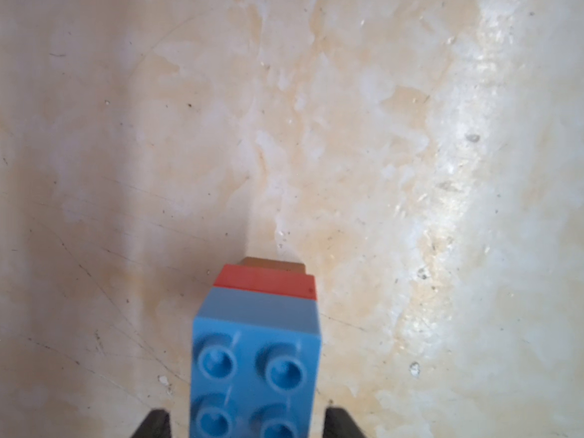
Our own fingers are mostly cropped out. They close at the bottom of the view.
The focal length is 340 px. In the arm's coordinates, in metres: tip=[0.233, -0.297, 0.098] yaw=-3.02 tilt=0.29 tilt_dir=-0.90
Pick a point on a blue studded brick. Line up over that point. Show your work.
Blue studded brick: at (253, 381)
Spot straight below the gripper: (245, 427)
Offset right in the image ~ 0.004 m
Offset up in the image ~ 0.022 m
Image right, in the arm's axes = (cos(yaw), sin(yaw)) = (cos(-3.02), sin(-3.02)) = (-0.993, -0.121)
Image up, in the arm's axes = (-sin(yaw), cos(yaw)) = (0.121, -0.993)
Move = offset right * image right + offset up * image up = 0.004 * (-0.993, -0.121) + 0.022 * (0.121, -0.993) = (-0.001, -0.022) m
New position = tip + move = (0.233, -0.297) + (-0.001, -0.022) = (0.232, -0.319) m
Length of the move = sqrt((-0.001)**2 + (-0.022)**2) = 0.022 m
Lined up before the move (within 0.02 m)? 0.022 >= 0.02, so no
